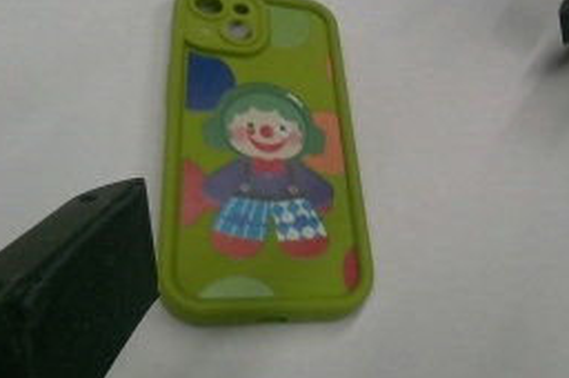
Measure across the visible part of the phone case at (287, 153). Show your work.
Real size ≈ 7.4 cm
Opposite edges: (165, 153), (354, 153)
Apparent size = 354 − 165 = 189 px
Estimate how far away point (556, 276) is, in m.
0.22
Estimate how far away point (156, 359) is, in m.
0.15
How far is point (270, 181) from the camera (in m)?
0.18
